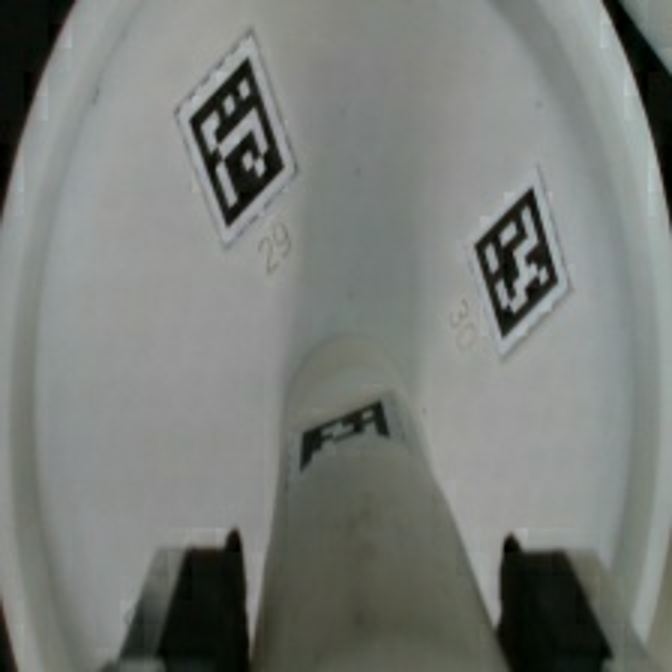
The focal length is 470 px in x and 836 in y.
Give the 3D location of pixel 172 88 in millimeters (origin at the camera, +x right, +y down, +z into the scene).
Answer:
(-48, -39, 137)

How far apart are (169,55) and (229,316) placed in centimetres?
4.5

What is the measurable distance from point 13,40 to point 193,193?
2.12 inches

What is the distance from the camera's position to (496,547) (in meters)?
0.164

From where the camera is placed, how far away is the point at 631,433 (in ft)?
0.524

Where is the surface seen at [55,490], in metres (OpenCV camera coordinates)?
(-0.088, 0.028, 0.147)

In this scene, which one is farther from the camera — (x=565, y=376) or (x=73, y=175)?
(x=565, y=376)

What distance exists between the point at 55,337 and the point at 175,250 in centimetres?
3.8

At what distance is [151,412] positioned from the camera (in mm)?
147

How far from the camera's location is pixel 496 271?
15.3 cm

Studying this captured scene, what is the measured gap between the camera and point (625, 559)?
0.534 feet

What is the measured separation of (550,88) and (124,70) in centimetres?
12.7

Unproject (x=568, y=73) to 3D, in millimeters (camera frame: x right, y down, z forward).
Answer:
(70, -45, 146)

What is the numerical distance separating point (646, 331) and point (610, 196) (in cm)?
2.8

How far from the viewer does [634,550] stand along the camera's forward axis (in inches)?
6.35

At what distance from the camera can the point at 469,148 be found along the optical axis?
0.483 feet

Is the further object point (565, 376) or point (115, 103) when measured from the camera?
point (565, 376)

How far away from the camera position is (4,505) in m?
0.142

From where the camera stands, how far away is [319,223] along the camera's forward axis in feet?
0.477

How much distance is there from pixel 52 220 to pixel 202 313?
0.044m
